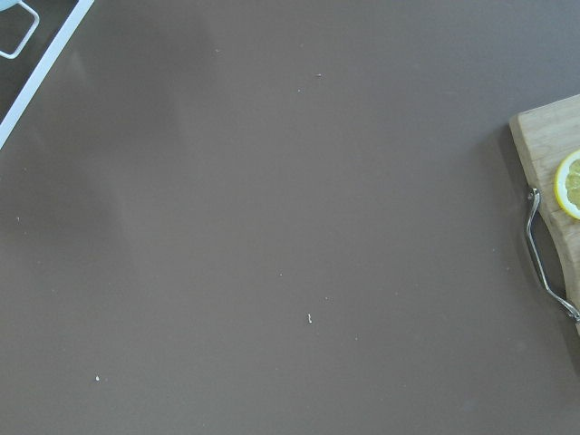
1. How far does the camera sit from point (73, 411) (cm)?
Estimated at 35.5 cm.
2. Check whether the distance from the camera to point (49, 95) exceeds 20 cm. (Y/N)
Y
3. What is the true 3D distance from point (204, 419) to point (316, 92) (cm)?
It comes to 29.2 cm.
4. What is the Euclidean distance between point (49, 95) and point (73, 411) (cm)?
Straight line: 27.1 cm.
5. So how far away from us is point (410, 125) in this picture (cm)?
35.9 cm or so.
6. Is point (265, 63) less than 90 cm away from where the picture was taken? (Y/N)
Y
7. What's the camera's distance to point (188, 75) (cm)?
The depth is 36.3 cm.
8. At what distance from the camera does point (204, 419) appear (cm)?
Somewhere near 35.3 cm.
